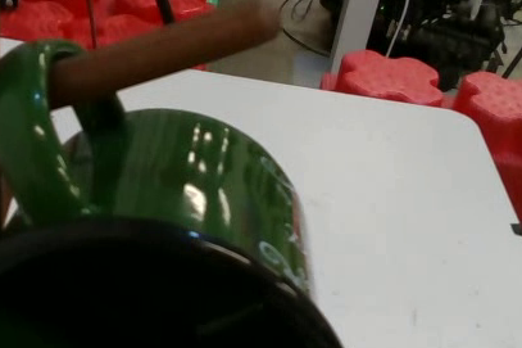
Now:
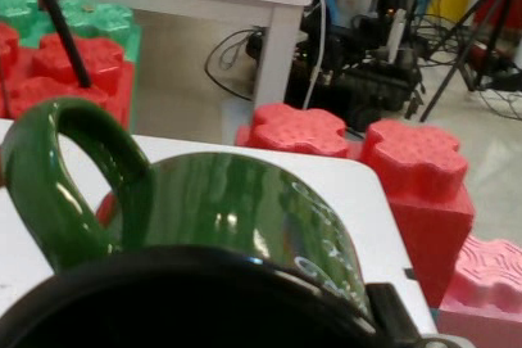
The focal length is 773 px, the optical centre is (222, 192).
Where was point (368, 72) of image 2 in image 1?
[448, 28]
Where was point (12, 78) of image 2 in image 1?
[95, 15]
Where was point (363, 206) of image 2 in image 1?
[465, 157]
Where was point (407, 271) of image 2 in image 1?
[514, 226]
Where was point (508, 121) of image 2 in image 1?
out of view
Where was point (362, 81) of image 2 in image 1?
[441, 37]
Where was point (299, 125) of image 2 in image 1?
[390, 73]
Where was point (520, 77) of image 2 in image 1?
out of view
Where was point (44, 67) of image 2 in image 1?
[127, 5]
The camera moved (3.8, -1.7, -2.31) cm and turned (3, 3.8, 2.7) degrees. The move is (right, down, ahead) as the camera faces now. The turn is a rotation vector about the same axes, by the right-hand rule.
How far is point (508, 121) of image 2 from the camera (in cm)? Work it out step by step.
Match in image 1: out of view, so can't triangulate
Estimated depth ≈ 248.9 cm
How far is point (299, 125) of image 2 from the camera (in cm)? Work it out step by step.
Match in image 1: (390, 73)
Lens distortion: small
With the camera's turn undone = (390, 73) rotated by (-3, -3.8, -2.7) degrees = (331, 109)
Shift in x = 331 - 299 = 32 px
Pixels from centre = 331 - 222 = 109 px
Depth = (focal length · move right - pixels from centre · move ahead) / shift = (773 · 3.8 - 109 · (-2.31)) / 32 = (2937.4 - (-251.79)) / 32 = 3189.19 / 32 = 99.7 cm
